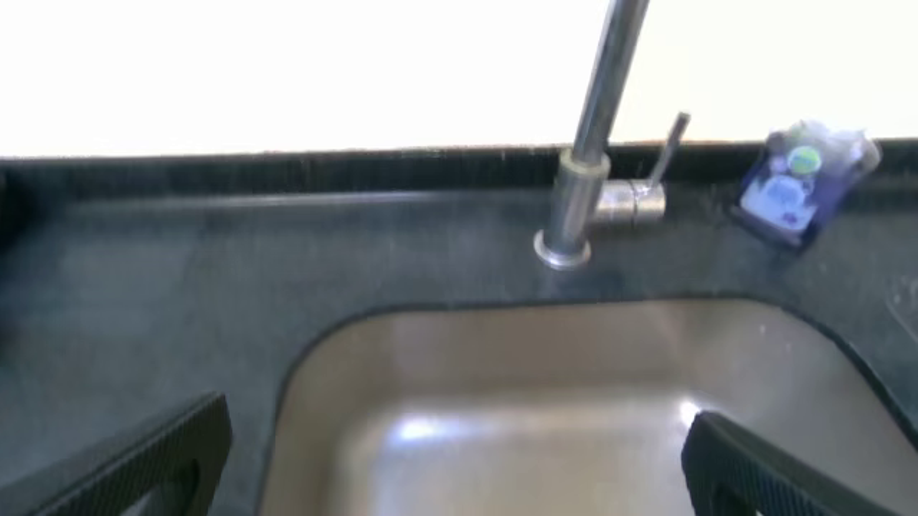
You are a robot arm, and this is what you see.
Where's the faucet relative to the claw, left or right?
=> right
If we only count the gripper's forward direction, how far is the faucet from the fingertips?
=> 268 mm
